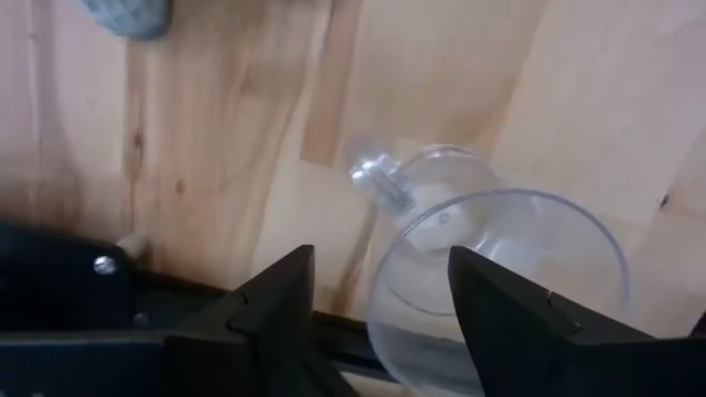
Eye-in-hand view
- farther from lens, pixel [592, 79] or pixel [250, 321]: pixel [592, 79]
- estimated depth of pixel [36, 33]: 16.5 cm
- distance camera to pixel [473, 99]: 16.7 cm
